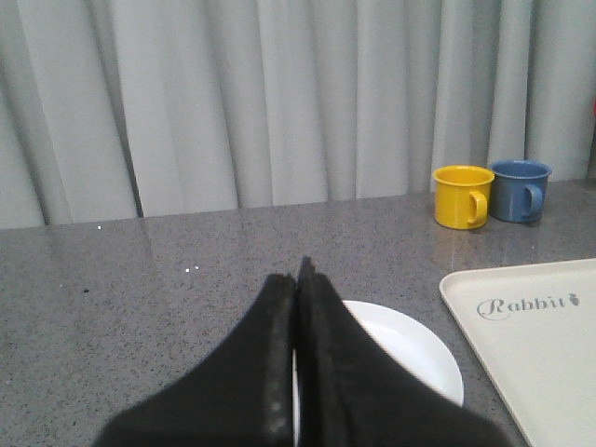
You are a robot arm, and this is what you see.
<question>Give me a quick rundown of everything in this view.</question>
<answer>A round white plate and a pale tray with "Rabbit" written on it sit on a dark speckled surface, with a yellow mug and a blue mug behind the tray. A light grey curtain hangs across the back. A dark, blurry gripper shape comes up from the bottom and covers part of the plate.</answer>
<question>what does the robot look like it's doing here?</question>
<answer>The gripper is over the round plate, possibly about to pick it up or place something on it.</answer>
<question>I need to know if the plate at (x=410, y=344) is closer than 80 centimetres to the camera. Reply YES or NO.</question>
<answer>YES</answer>
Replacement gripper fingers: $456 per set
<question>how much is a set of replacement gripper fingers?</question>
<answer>$456</answer>
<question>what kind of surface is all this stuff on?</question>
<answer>A dark grey speckled tabletop</answer>
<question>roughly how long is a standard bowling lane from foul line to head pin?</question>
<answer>About 60 feet (18.3 m)</answer>
